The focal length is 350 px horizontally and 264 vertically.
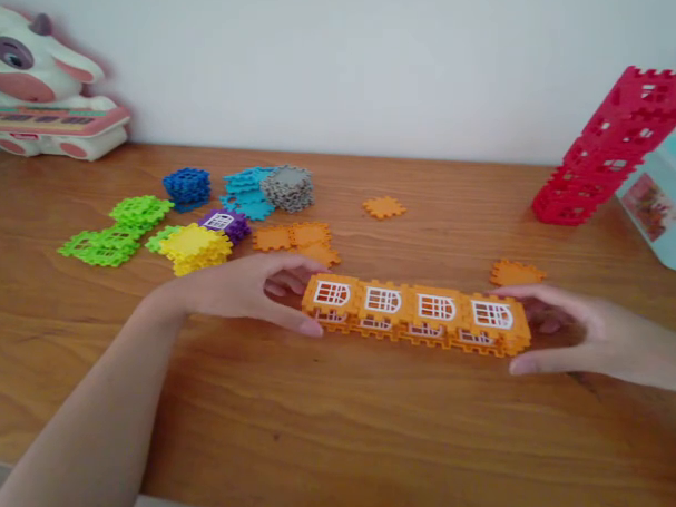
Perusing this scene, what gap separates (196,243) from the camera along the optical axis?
37.1 cm

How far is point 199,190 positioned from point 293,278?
0.800 feet

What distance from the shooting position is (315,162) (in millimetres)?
622

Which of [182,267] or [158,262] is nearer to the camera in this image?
[182,267]

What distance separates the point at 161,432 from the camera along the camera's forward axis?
0.304 meters

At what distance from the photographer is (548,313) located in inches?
14.83

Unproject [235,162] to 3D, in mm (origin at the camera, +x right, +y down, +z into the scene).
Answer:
(-199, -233, 629)

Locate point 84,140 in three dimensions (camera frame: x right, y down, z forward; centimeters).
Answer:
(-44.9, -25.9, 54.8)

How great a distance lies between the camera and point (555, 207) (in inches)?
18.62

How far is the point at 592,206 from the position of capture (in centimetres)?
45.7

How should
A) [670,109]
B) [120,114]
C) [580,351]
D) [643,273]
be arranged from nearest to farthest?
[580,351]
[670,109]
[643,273]
[120,114]

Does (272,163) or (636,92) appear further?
(272,163)

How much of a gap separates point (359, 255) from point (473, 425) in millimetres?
231

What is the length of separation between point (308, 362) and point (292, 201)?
0.887ft

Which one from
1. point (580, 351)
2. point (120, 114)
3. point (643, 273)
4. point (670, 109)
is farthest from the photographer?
point (120, 114)

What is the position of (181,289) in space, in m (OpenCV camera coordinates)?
(-0.128, 0.037, 0.287)

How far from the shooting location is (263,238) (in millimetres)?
461

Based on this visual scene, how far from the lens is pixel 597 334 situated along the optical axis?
11.50 inches

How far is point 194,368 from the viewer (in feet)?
1.139

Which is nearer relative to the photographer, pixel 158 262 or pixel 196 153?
pixel 158 262

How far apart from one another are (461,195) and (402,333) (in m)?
0.306

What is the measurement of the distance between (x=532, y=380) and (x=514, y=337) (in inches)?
2.50

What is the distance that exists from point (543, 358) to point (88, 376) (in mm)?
334
